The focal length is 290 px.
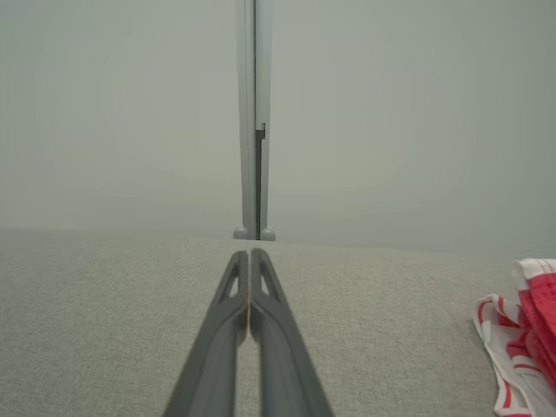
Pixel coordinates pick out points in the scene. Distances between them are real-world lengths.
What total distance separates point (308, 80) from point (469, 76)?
1.000 ft

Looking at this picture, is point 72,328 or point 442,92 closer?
point 72,328

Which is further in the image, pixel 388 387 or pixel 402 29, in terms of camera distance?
pixel 402 29

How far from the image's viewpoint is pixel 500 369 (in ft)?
0.71

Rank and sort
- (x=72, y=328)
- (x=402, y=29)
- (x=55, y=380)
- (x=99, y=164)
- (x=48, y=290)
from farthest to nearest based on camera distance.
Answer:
(x=99, y=164) > (x=402, y=29) > (x=48, y=290) > (x=72, y=328) > (x=55, y=380)

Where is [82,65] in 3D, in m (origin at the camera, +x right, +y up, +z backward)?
(-0.454, 0.336, -0.637)

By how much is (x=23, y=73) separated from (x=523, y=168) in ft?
3.83

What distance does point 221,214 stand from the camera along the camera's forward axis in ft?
2.49

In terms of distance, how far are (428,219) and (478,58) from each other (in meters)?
0.33

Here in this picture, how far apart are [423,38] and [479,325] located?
0.54 meters

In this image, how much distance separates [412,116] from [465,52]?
0.14m

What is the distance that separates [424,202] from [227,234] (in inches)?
19.23

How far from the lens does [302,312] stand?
268mm

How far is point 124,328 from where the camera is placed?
23.1cm

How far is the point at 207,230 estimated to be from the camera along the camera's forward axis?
0.77 meters

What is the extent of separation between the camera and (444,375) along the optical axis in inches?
8.44

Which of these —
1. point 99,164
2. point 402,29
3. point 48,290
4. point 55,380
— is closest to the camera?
point 55,380

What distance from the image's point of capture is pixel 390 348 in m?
0.23

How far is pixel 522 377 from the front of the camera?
0.21 metres

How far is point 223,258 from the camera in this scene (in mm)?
366

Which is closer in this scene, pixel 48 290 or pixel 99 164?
pixel 48 290

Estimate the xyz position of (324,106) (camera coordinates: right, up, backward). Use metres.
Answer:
(0.097, 0.215, -0.645)

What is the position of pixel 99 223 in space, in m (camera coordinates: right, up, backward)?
(-0.528, -0.044, -0.795)
